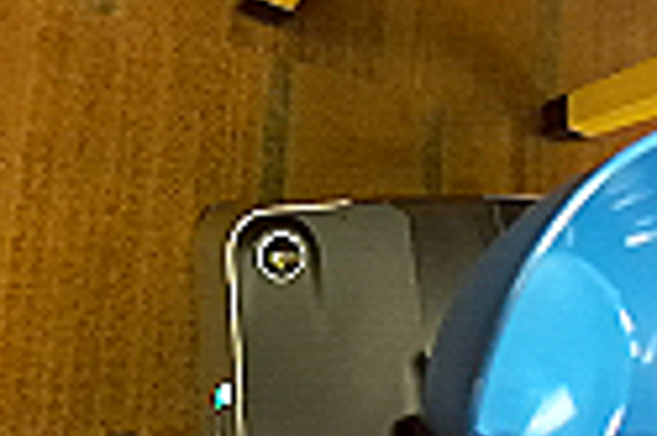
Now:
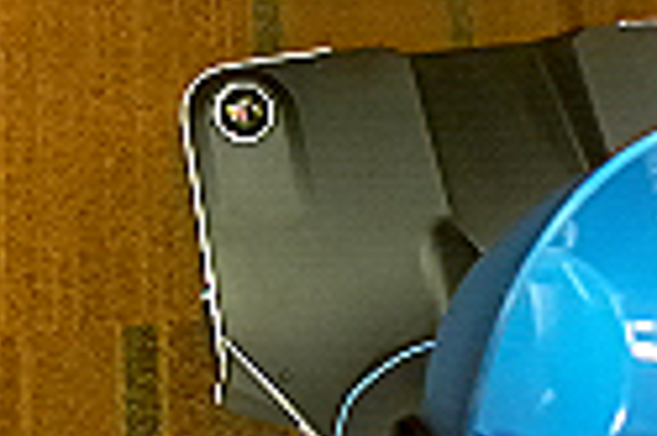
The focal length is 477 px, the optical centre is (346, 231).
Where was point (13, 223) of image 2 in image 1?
[11, 328]
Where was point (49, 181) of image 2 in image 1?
[54, 290]
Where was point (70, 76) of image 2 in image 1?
[87, 190]
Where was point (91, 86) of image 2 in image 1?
[107, 203]
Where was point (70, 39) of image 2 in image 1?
[91, 155]
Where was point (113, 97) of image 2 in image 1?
[125, 215]
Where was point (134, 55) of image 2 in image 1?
[150, 175]
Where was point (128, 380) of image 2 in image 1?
out of view
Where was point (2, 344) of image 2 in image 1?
out of view
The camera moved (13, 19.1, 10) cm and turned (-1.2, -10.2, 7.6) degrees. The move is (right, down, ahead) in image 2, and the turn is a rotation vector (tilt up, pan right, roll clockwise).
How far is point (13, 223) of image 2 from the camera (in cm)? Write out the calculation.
Match in image 1: (11, 328)
Lens distortion: small
Without the rotation = (11, 328) rotated by (1.2, 10.2, -7.6) degrees = (139, 343)
Shift in x = 139 - 13 = 126 px
Pixels from centre = 139 - 346 = -207 px
Depth = (focal length * move right - pixels from centre * move ahead) / shift = (477 * 13 - (-207) * 10) / 126 = (6201 - (-2070)) / 126 = 8271 / 126 = 65.6 cm
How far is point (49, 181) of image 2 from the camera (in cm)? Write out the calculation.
Match in image 1: (54, 290)
Lens distortion: small
Without the rotation = (54, 290) rotated by (1.2, 10.2, -7.6) degrees = (169, 305)
Shift in y = 305 - 181 = 124 px
Pixels from centre = 305 - 231 = 74 px
Depth = (focal length * move down - pixels from centre * move ahead) / shift = (477 * 19.1 - 74 * 10) / 124 = (9110.7 - 740) / 124 = 8370.7 / 124 = 67.5 cm
